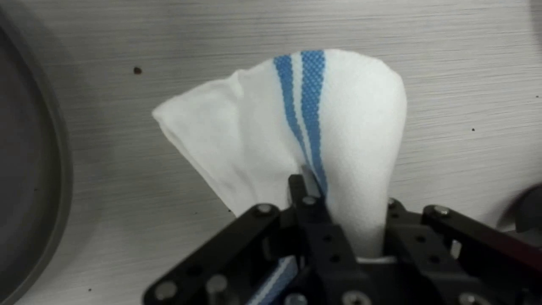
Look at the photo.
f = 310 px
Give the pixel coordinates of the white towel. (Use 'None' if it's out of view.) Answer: [356, 106]
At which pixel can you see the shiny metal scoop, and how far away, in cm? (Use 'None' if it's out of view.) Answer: None
